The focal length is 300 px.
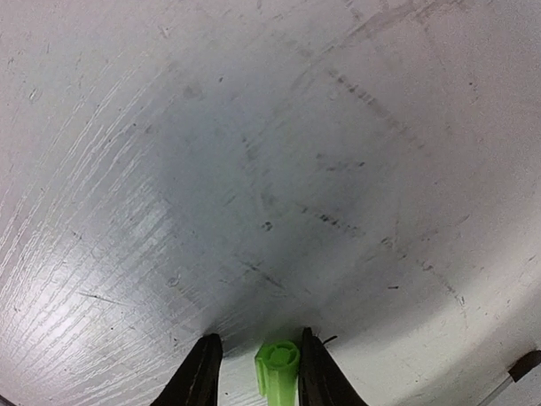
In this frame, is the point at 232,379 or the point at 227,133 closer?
the point at 227,133

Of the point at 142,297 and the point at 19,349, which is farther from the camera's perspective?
the point at 19,349

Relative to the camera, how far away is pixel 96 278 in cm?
8.0

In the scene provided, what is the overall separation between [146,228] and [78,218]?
0.021 metres

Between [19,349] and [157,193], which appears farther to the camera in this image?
[19,349]

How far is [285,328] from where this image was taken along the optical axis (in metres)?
0.090

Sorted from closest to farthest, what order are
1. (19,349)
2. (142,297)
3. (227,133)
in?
(227,133) → (142,297) → (19,349)

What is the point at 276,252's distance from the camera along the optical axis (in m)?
0.076

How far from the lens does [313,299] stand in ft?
0.276

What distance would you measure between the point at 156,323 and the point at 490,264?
0.371 feet

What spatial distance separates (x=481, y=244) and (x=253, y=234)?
0.233 feet

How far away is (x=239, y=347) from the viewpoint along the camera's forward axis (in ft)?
0.307

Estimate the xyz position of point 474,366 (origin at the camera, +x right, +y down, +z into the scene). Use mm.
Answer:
(106, 85, 117)

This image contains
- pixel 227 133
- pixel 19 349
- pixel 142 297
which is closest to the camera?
pixel 227 133

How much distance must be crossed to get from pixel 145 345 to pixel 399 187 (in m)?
0.097

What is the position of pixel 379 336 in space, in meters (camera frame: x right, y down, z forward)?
(0.038, 0.047, 0.095)

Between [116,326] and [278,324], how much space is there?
56 mm

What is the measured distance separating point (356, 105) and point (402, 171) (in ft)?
0.065

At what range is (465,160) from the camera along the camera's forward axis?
0.066m

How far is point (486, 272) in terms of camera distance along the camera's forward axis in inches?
3.34

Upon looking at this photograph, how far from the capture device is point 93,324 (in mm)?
90

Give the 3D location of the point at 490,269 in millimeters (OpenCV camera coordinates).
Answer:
(77, 24, 85)

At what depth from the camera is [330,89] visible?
58mm
